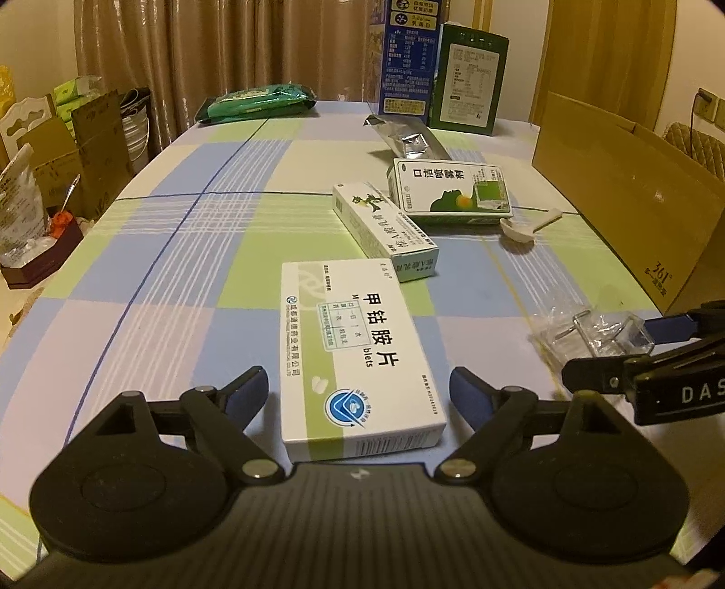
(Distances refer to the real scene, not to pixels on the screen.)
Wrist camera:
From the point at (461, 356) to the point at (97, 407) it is 220 millimetres.
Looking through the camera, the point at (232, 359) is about 182 millimetres away.
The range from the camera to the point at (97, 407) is 142 millimetres.
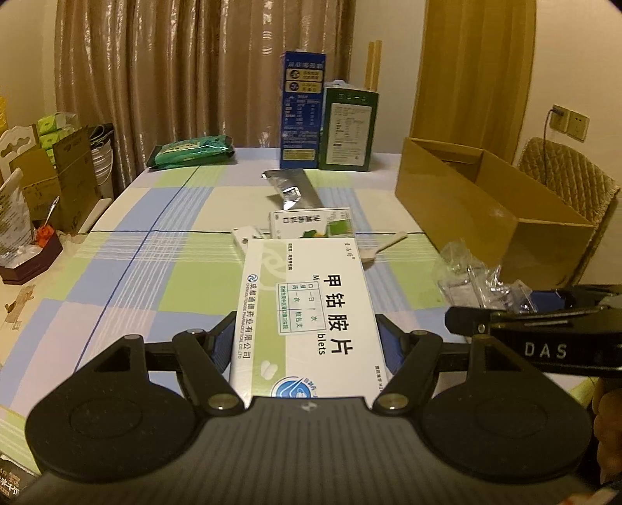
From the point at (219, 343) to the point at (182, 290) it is 237 millimetres.
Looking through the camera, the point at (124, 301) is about 288 millimetres away.
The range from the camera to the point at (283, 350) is 122 millimetres.
